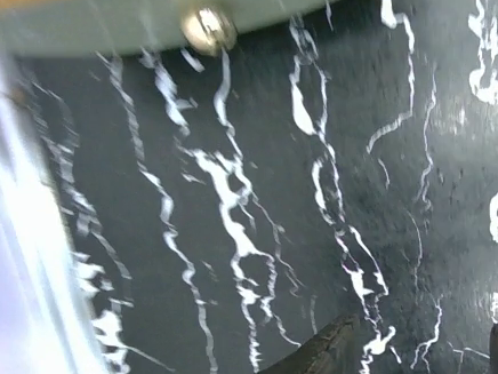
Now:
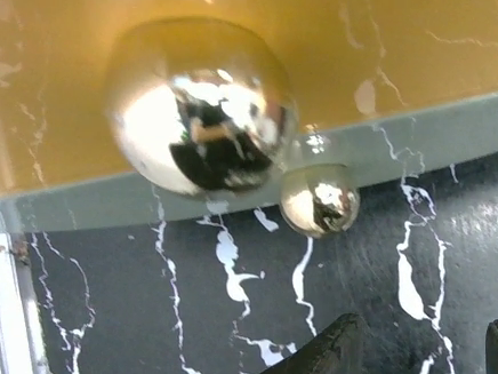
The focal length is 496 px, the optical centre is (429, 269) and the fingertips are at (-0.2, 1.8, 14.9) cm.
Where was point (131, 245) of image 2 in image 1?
[97, 85]
